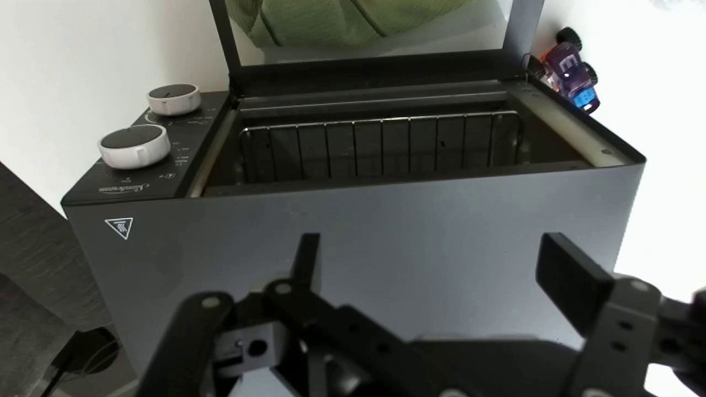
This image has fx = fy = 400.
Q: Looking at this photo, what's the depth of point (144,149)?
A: 0.259 m
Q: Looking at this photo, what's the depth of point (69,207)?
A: 0.238 m
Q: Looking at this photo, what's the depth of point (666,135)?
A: 0.457 m
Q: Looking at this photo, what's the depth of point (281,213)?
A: 0.245 m
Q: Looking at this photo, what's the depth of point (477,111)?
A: 0.365 m
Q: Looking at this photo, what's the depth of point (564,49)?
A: 0.377 m
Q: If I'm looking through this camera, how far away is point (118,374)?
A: 1.820 m
